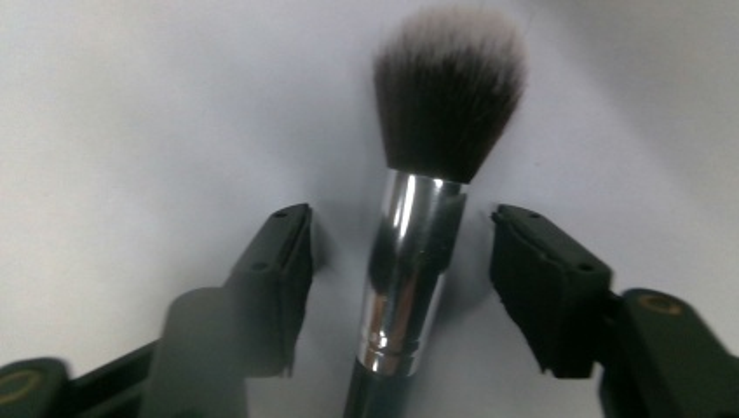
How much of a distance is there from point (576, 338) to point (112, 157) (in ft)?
0.407

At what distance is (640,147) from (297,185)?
0.095 m

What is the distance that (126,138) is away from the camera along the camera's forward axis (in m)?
0.107

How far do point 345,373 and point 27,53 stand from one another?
12.9 cm

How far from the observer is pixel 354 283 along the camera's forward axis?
0.111 metres

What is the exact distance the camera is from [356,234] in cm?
10.9

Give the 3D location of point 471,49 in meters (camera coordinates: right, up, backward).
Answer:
(0.021, 0.032, -0.075)

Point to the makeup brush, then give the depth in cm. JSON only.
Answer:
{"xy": [415, 253], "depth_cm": 9.0}

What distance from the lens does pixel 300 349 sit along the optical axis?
0.378 ft

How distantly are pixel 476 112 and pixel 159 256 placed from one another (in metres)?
0.097

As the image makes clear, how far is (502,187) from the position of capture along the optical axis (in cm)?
10.5

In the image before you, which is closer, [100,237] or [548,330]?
[548,330]

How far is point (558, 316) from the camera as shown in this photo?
68 mm

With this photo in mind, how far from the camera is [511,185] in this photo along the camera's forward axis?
0.344ft

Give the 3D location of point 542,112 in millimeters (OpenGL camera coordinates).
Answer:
(47, 26, -101)

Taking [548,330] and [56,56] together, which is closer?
[548,330]

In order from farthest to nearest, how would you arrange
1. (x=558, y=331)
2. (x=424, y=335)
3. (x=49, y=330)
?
(x=49, y=330) → (x=424, y=335) → (x=558, y=331)

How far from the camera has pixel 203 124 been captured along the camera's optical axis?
0.105m
